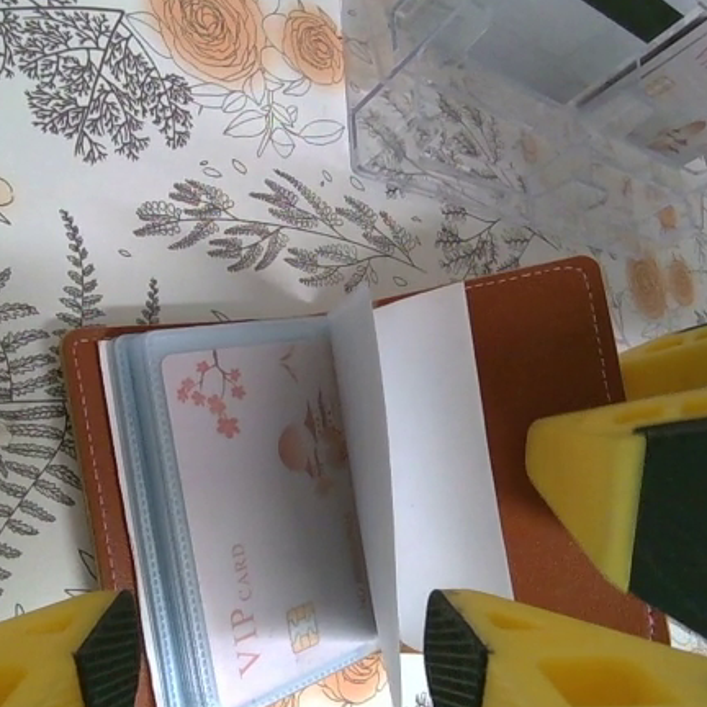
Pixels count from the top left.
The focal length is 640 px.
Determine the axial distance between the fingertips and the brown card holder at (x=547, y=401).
Looks like 7.9 cm.
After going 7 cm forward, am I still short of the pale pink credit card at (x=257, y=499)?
no
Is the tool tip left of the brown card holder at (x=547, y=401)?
yes
